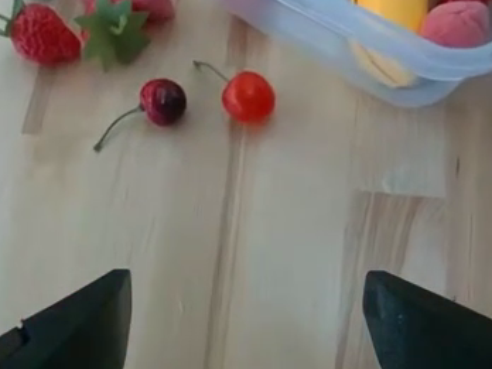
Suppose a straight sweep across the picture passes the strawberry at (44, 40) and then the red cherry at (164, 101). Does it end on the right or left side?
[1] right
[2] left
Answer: 1
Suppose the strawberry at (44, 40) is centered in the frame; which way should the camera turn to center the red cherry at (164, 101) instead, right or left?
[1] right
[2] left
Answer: 1
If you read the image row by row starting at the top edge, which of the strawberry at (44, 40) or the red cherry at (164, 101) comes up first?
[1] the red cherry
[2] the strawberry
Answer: 2
